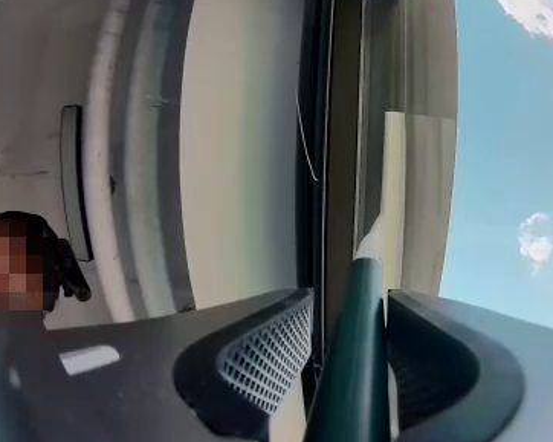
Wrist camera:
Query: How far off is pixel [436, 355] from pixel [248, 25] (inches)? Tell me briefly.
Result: Estimated: 22.3 in.
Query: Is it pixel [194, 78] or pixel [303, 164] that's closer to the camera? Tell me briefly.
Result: Pixel [303, 164] is closer to the camera.
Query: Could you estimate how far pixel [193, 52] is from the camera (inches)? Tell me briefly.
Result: Around 16.5 in.
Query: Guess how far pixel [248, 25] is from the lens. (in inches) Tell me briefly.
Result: About 15.5 in from the camera.
